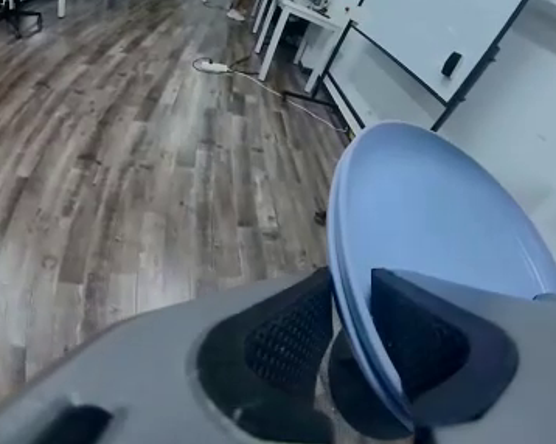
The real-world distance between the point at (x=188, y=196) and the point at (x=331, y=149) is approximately 42.1 inches.
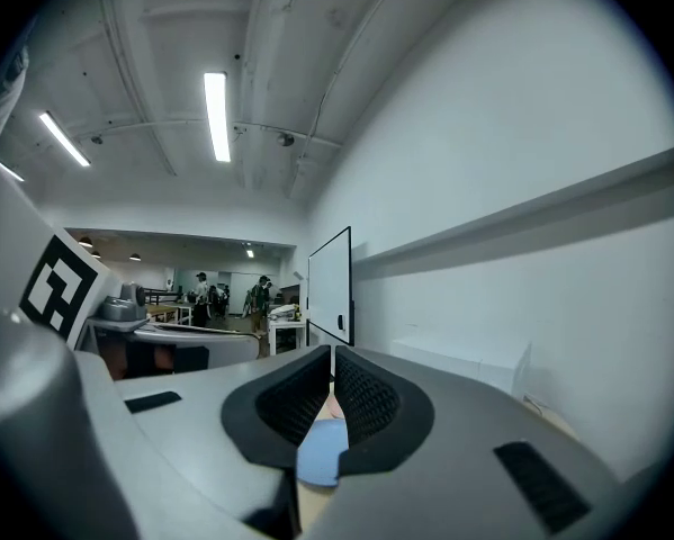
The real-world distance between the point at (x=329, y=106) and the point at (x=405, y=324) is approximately 86.0 inches.
